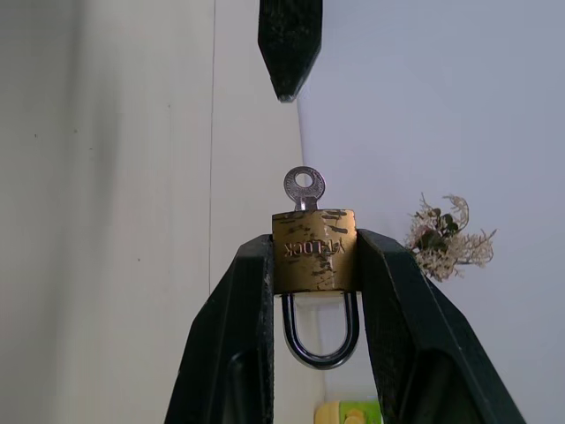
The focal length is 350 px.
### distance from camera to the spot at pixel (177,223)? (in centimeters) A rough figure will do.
Around 27 cm.

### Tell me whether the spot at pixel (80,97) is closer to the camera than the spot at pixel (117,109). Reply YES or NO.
YES.

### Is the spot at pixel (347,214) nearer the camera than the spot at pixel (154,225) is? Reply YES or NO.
YES.

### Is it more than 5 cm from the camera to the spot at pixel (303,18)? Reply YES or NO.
YES.

